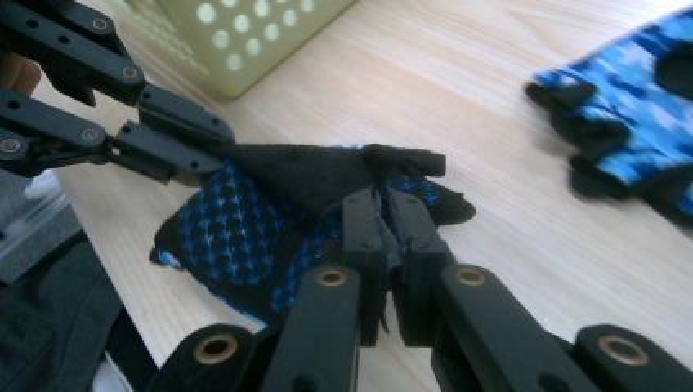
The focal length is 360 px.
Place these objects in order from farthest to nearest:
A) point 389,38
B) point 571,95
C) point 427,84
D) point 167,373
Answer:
point 389,38 → point 427,84 → point 571,95 → point 167,373

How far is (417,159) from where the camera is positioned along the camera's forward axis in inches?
4.99

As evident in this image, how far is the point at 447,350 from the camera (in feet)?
0.218

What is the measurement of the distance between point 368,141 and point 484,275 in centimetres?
12.3

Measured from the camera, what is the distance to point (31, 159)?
12.3 centimetres

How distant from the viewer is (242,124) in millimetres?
211

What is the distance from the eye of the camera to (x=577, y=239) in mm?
136

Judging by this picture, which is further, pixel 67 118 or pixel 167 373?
pixel 67 118

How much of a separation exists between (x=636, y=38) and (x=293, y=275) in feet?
0.622

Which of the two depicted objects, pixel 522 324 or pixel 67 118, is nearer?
pixel 522 324

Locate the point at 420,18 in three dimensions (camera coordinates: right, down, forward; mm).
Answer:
(48, -112, 224)

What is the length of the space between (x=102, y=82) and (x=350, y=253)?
5.37 inches

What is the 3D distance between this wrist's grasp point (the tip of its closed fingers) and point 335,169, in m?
0.021

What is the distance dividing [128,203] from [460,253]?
7.05 inches

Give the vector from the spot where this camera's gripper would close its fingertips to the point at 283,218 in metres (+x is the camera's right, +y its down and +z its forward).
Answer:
(-0.031, 0.002, 0.017)

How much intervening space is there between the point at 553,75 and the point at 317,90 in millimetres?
123

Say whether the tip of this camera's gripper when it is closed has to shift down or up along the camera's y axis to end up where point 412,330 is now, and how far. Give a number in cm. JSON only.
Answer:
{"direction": "down", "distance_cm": 2.1}

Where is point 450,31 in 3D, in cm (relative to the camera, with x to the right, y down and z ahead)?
(6.2, -9.8, 21.1)

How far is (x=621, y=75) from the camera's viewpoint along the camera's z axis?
0.159m

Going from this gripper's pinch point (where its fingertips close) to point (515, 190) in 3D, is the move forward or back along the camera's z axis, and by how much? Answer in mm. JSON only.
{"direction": "forward", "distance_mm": 39}

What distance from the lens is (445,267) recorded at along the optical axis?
0.232ft

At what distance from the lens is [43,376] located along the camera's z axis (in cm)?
24.6

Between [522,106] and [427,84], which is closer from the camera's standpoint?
[522,106]

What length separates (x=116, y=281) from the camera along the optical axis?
0.174m

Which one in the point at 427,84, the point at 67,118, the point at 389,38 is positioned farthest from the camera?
the point at 389,38

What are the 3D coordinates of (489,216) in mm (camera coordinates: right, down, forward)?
(60, 9, 148)
